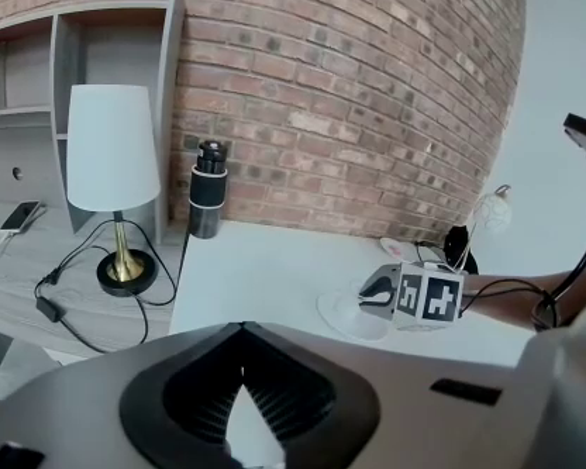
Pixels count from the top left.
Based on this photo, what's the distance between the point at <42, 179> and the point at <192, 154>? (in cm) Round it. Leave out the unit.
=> 51
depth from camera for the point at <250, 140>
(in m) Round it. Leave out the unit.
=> 0.54
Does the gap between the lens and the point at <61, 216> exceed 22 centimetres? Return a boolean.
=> true
